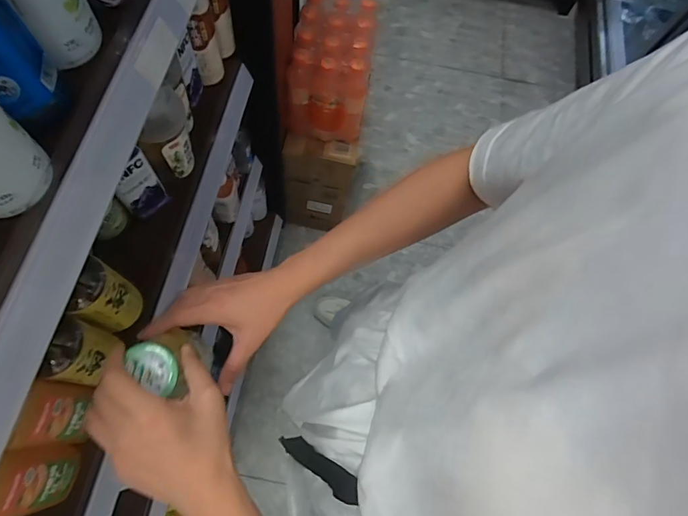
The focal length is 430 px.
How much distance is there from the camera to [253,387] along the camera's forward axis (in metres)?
1.327

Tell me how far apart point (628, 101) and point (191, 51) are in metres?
0.598

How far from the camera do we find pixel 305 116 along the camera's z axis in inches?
41.19

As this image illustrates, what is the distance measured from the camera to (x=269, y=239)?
4.701 feet

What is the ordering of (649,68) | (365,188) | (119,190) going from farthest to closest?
(365,188), (119,190), (649,68)

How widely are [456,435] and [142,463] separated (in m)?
0.222

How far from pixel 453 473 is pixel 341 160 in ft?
3.255

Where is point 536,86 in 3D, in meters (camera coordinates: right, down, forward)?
(0.840, -0.756, 1.929)

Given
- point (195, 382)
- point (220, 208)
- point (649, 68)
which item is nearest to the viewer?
point (649, 68)

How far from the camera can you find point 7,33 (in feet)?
0.853

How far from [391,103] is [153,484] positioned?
1712mm

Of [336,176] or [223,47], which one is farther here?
[336,176]

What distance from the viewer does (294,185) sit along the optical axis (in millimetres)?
1225

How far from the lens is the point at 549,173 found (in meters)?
0.280

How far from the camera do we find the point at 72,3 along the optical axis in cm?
31.1

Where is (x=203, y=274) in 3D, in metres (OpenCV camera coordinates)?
(-0.279, 0.032, 0.840)

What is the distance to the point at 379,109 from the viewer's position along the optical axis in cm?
176.2

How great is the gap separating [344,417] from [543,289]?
0.769 feet

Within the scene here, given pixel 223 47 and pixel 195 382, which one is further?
pixel 223 47

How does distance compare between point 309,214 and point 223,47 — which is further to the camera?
point 309,214

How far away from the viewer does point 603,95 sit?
0.276 m

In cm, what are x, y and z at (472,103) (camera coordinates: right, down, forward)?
(54.1, -65.7, 185.1)

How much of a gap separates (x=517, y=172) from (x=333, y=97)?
72.9 cm
